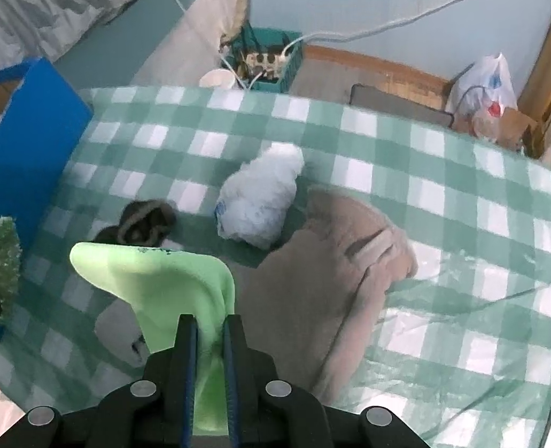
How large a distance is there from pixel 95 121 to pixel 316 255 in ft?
1.035

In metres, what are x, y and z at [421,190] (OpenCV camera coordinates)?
(0.127, -0.030, 0.263)

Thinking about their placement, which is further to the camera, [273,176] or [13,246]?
[273,176]

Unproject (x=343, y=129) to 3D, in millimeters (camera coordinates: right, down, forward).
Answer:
(66, -88, 295)

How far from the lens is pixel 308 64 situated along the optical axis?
128.3cm

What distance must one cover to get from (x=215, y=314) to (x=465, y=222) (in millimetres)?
232

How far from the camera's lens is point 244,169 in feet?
0.800

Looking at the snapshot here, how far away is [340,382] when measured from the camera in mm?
192

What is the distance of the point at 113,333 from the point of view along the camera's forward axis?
0.196 meters

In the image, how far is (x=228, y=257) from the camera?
258 mm

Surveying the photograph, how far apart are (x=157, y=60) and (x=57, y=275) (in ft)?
2.629

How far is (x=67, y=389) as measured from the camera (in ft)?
0.720

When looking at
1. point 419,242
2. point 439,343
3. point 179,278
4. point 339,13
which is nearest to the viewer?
point 179,278

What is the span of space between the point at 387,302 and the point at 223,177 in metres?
0.174

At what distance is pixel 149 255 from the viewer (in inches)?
4.54

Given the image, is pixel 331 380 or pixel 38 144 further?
pixel 38 144

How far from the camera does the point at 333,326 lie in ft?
0.633

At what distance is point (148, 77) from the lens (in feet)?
2.738

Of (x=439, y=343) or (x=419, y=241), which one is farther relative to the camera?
(x=419, y=241)

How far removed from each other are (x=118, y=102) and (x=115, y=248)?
30.7 cm

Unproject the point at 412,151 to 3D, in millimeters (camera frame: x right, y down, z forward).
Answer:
(128, -66, 279)

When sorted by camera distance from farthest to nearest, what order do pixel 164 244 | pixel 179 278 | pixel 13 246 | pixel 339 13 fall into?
1. pixel 339 13
2. pixel 164 244
3. pixel 13 246
4. pixel 179 278

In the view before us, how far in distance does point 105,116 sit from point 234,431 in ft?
1.263
